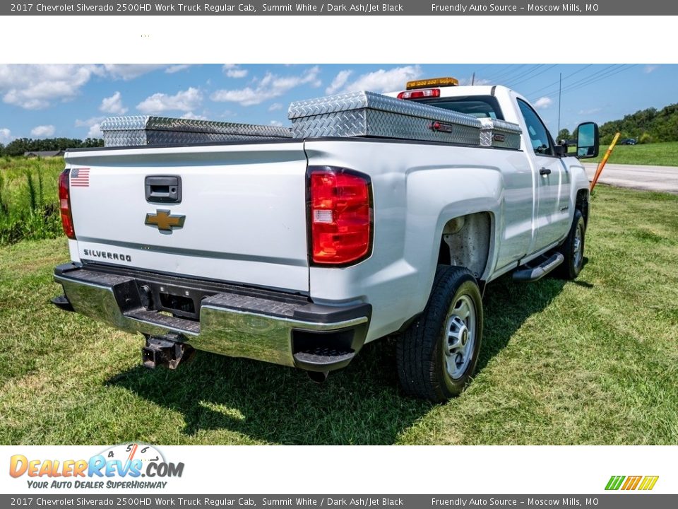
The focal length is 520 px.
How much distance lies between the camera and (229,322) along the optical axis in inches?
96.0

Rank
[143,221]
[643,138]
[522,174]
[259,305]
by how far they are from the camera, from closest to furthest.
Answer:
[259,305] → [143,221] → [522,174] → [643,138]

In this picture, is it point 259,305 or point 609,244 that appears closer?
point 259,305

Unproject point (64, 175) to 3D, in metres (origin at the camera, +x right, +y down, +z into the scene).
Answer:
(-1.72, -0.49, 3.29)

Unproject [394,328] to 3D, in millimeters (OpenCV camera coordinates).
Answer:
(292, 388, 2760)

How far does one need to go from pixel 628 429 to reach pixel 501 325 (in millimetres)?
1614

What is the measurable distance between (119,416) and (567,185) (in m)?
4.76

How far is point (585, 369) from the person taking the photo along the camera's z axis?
3.70 m

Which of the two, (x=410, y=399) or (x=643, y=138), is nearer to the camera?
(x=410, y=399)

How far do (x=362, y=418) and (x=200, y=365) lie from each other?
4.37 feet

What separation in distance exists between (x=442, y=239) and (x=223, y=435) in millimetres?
1921

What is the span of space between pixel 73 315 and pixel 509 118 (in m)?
4.26

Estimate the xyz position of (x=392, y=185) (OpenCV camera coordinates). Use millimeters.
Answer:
(252, -326, 2484)

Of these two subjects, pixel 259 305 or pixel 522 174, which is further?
pixel 522 174

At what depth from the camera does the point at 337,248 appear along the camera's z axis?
2305 mm

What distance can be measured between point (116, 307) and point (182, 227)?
0.61 m

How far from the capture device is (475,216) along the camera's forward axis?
3676 mm

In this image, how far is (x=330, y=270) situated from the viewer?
2.34 m

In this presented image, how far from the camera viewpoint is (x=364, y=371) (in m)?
3.62

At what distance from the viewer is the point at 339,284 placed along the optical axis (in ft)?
7.67

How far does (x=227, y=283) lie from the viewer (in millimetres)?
2676

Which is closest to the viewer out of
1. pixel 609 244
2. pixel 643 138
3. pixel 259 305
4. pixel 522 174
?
pixel 259 305

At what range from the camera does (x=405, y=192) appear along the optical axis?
258 cm
